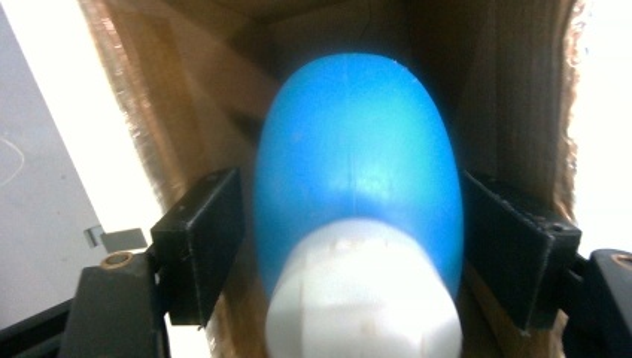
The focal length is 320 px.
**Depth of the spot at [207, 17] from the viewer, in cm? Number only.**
12.2

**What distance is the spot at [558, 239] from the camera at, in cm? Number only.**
6.1

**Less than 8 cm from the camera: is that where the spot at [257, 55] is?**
no

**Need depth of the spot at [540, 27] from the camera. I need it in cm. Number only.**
7.0

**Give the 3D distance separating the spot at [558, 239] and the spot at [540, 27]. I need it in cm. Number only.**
4.5

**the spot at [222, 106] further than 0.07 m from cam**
yes

